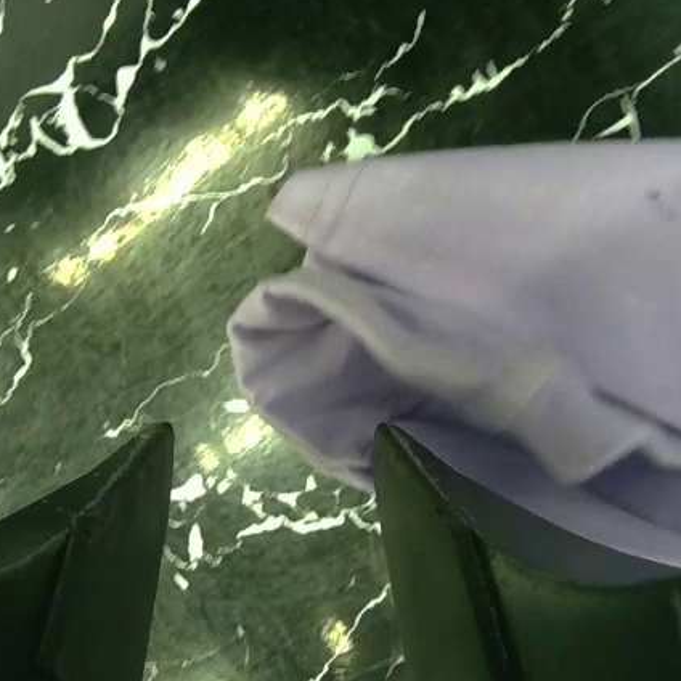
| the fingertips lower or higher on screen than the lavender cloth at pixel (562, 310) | lower |
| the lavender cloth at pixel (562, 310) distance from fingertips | 7.5 centimeters |
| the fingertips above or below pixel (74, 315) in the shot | below |
